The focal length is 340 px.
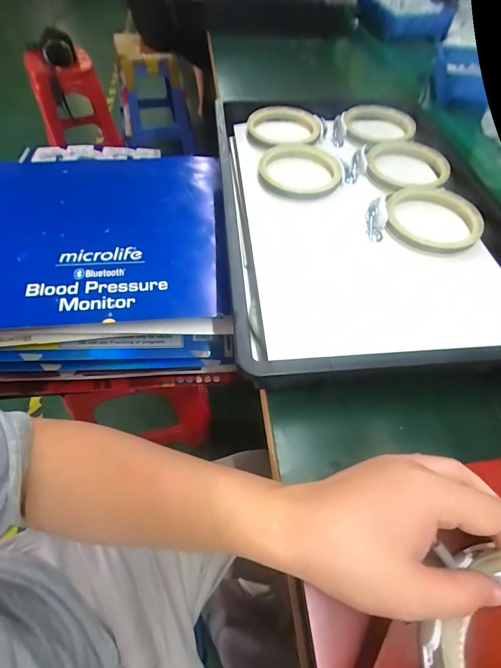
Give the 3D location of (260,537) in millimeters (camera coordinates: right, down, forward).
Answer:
(6, 120, 199)

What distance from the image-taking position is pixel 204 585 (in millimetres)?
481

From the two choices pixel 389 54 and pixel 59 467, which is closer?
pixel 59 467

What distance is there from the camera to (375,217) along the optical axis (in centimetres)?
45.8

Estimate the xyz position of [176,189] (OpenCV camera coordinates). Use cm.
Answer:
(-12.8, -25.0, 58.4)

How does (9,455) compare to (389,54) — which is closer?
(9,455)

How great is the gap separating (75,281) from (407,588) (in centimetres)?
48.9

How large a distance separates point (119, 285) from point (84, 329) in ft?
0.257

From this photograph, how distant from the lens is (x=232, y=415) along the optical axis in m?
1.085

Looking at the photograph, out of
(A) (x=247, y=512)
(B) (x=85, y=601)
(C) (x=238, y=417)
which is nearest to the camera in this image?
(A) (x=247, y=512)

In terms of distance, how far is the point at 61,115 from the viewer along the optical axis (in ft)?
4.824

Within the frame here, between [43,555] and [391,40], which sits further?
[391,40]

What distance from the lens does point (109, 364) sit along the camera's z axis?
0.511 meters

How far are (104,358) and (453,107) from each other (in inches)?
35.78

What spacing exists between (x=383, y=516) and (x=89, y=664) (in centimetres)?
35.9

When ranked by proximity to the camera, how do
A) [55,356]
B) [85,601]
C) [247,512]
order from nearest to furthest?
[247,512] < [85,601] < [55,356]

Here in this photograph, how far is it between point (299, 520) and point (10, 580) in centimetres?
36.8

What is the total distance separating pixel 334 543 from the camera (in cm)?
19.0

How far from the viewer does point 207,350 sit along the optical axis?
1.738 feet

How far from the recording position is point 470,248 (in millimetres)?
437

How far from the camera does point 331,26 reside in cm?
117.0

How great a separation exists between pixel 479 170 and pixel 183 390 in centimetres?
92.1

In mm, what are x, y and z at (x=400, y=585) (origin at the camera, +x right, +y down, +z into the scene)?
(80, 134, 181)
